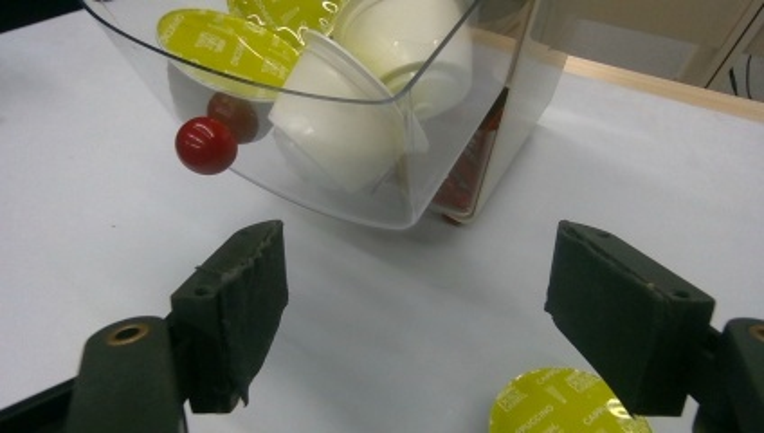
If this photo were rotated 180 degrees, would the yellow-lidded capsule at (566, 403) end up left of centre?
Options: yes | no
yes
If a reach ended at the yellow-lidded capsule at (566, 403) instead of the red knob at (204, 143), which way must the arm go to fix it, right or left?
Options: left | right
left
